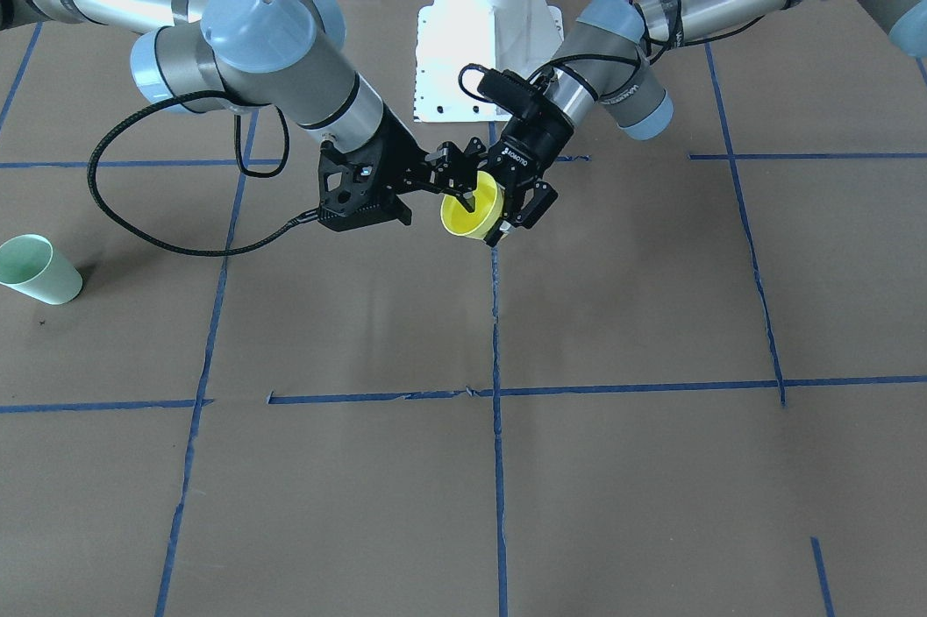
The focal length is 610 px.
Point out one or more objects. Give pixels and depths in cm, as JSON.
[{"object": "yellow plastic cup", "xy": [488, 192], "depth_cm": 76.8}, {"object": "green plastic cup", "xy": [27, 263], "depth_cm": 83.2}]
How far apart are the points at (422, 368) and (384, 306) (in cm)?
11.3
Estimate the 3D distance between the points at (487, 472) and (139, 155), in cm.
75.8
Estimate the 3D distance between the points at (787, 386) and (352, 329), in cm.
62.6
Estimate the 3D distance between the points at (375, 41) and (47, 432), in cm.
79.0
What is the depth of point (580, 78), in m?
0.720
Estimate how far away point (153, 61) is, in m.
0.526
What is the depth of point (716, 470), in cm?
80.8
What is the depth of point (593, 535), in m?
0.761
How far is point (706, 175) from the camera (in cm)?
100.7
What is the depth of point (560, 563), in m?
0.749
